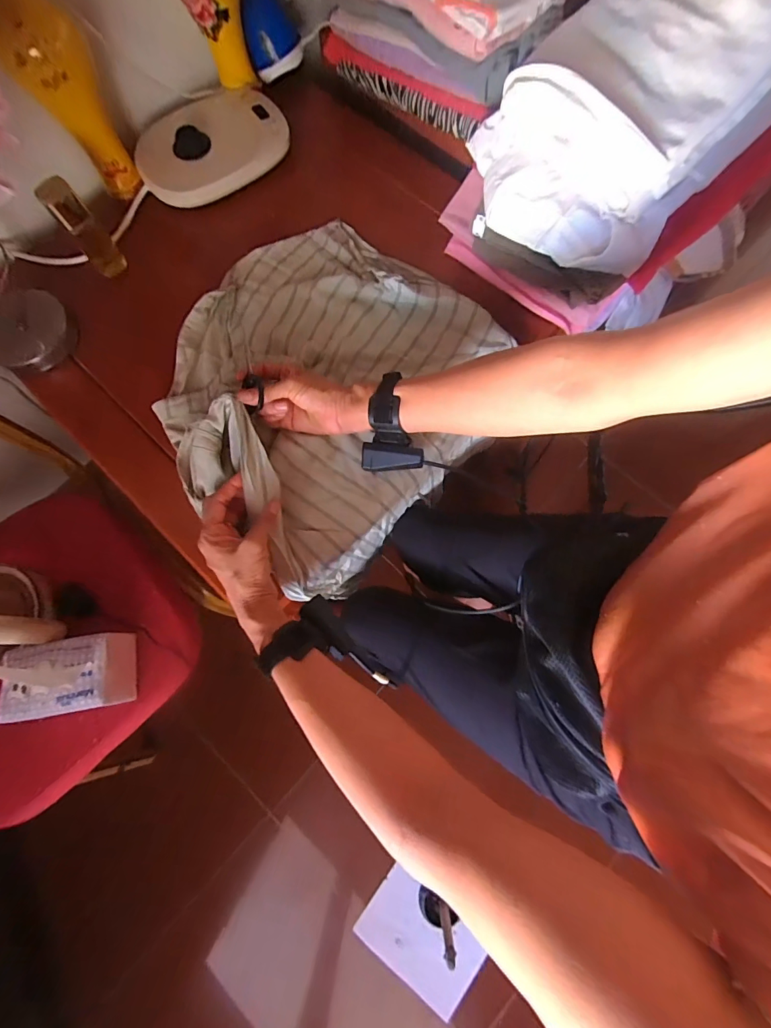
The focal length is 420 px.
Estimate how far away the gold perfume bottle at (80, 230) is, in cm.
54.9
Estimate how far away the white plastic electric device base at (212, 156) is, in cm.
61.5
